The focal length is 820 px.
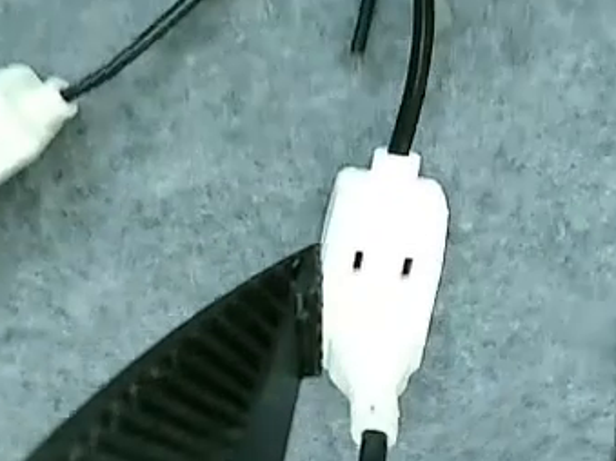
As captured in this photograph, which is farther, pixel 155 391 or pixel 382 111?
pixel 382 111

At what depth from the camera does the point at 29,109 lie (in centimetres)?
18.7

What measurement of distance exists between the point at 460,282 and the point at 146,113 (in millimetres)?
93

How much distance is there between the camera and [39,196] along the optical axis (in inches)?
8.48

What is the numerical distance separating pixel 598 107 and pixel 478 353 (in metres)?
0.07

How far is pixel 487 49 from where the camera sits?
0.642 feet

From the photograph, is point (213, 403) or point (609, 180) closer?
point (213, 403)

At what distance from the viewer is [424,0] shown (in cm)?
17.6

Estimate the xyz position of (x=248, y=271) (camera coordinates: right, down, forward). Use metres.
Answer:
(-0.016, 0.011, 0.221)

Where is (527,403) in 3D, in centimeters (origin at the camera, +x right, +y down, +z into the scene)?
(6.2, 4.9, 23.2)

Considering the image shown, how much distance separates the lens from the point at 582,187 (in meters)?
0.21

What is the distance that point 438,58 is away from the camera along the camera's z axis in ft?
0.65

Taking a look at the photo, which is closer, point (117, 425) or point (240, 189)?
point (117, 425)

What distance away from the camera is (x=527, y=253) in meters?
0.21

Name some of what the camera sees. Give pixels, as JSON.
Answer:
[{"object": "outlet socket", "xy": [382, 291]}]

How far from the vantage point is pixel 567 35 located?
193mm
